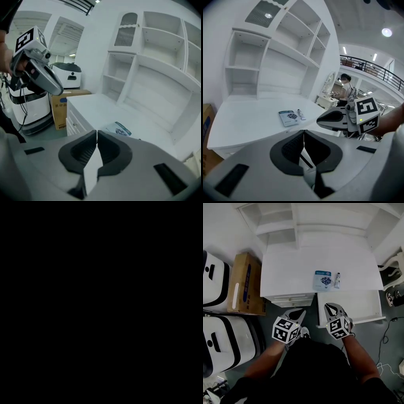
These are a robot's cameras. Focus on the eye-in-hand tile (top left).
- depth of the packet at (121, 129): 31 centimetres
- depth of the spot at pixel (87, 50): 107 centimetres
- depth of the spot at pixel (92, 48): 96 centimetres
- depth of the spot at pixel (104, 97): 71 centimetres
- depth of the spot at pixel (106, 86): 77 centimetres
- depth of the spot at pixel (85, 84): 123 centimetres
